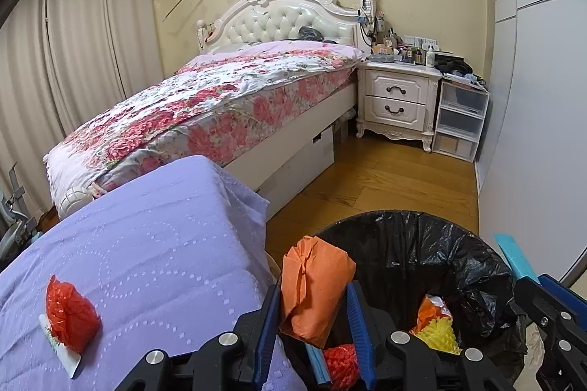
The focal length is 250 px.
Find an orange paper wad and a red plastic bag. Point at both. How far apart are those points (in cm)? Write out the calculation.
Orange paper wad: at (317, 271), depth ~ 11.8 cm
Red plastic bag: at (340, 359), depth ~ 24.4 cm
Difference in the image plane ~ 12.3 cm
Depth difference = 24.4 - 11.8 = 12.6 cm
Total distance = sqrt(difference in the image plane**2 + depth difference**2) = sqrt(12.3**2 + 12.6**2) = 17.6 cm
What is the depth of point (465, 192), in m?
1.201
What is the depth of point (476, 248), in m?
0.263
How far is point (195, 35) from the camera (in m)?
1.978
